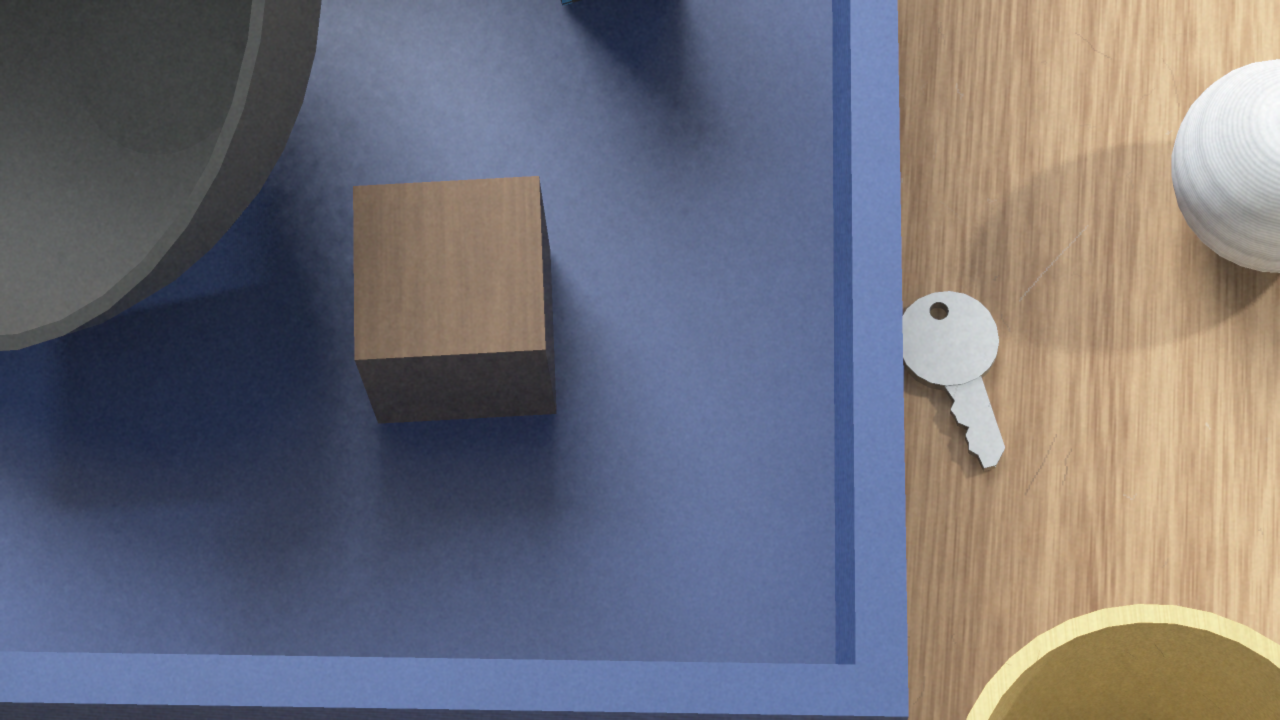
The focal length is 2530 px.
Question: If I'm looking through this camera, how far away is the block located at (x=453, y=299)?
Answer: 19.0 inches.

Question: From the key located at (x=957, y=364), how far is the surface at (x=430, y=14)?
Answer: 5.4 inches.

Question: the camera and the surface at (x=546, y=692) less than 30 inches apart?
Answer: Yes.

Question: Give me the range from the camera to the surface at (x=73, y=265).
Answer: 20.2 inches.

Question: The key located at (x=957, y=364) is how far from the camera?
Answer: 20.3 inches.

